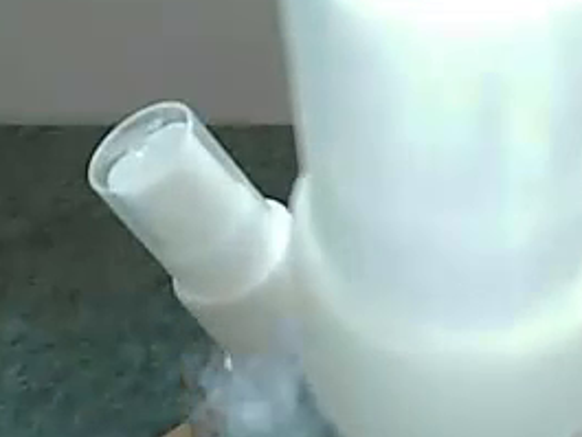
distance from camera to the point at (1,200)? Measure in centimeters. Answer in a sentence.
That's 40.0 cm.
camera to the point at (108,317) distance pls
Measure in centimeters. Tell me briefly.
Around 33.5 cm.
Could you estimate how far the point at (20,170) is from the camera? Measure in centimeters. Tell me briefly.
Depth: 41.4 cm.
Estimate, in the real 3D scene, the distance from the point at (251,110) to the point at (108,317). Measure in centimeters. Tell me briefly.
Somewhere around 11.4 cm.
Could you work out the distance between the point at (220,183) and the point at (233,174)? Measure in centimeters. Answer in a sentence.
It's about 0.4 cm.
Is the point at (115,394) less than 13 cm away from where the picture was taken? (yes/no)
no
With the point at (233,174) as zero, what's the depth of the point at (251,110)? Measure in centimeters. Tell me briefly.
About 25.8 cm further away.
